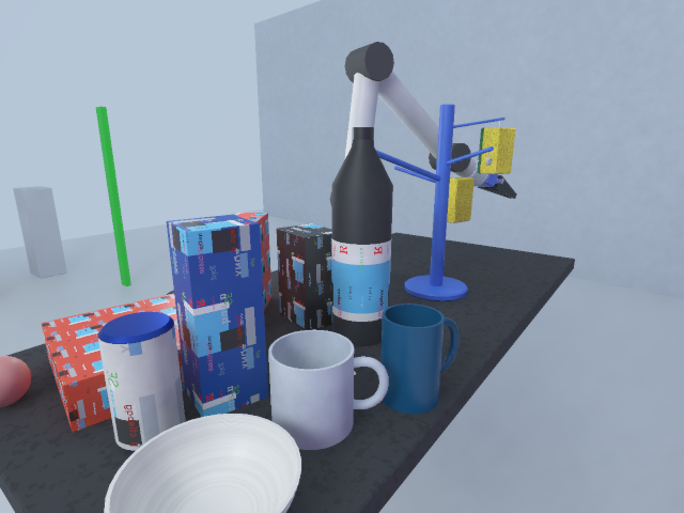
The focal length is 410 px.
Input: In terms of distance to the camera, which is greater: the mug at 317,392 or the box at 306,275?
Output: It's the box.
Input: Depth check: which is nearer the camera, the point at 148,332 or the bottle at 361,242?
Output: the point at 148,332
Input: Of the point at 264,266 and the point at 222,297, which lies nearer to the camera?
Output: The point at 222,297, by the look of it.
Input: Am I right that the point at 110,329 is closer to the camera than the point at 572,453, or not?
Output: yes
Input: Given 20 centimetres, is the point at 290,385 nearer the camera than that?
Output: no
